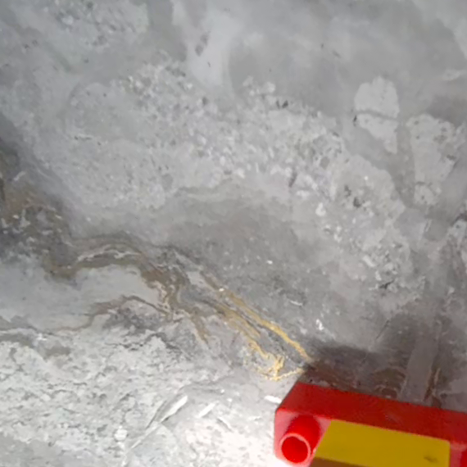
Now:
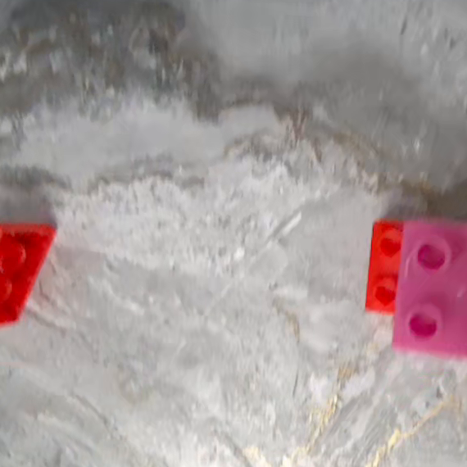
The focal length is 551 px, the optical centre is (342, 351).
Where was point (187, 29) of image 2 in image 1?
[23, 170]
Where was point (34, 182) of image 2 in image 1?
out of view
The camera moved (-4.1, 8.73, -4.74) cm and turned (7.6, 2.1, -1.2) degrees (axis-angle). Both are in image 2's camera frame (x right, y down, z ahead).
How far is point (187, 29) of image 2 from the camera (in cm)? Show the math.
In image 1: (23, 170)
Lens distortion: small, but non-square pixels can throw off triangulation
Depth by eye ≈ 21.7 cm
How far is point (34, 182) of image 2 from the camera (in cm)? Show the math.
In image 1: out of view, so can't triangulate
Depth by eye ≈ 23.9 cm
